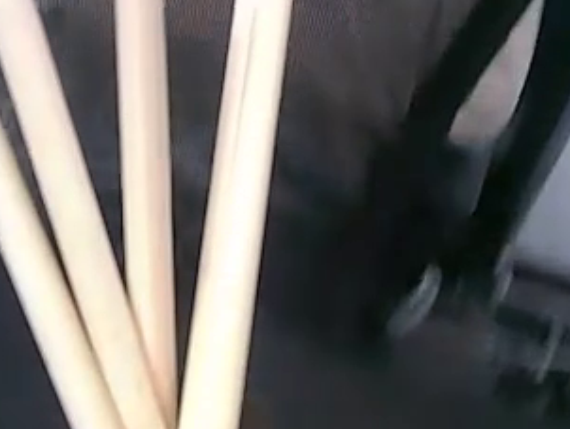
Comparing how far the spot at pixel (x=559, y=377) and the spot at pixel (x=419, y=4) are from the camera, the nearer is the spot at pixel (x=419, y=4).
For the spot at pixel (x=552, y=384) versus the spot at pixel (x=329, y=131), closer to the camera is the spot at pixel (x=329, y=131).
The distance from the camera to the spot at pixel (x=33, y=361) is 431 millimetres.
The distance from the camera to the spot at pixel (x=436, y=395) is 495 millimetres.
